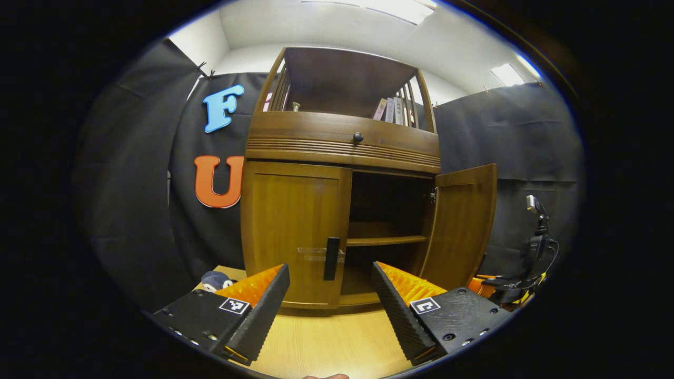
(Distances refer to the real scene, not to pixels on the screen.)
Query: How far off is point (x=311, y=200) from point (x=225, y=245)? Tell me briefly.
Result: They're about 28.7 in apart.
Query: Determine whether point (x=225, y=245) is positioned at a distance of less than 70 in from the camera.
Result: yes
Query: Measure how far point (x=304, y=209) and point (x=437, y=240) are from each other. Tell me briefly.
Result: 15.4 in or so.
Query: What's the spatial distance between point (x=372, y=137) and point (x=408, y=300)? Tell me briefly.
Result: Just about 17.0 in.
Query: Depth estimate for point (x=304, y=209), please. Tell me briefly.
Result: Somewhere near 16.1 in.
Query: Determine whether point (x=372, y=137) is located at a distance greater than 30 in from the camera.
Result: no
Query: As seen in the photo, which lies farther from the camera: point (x=408, y=300) or point (x=311, y=200)? Tell me briefly.
Result: Point (x=311, y=200) lies farther out.
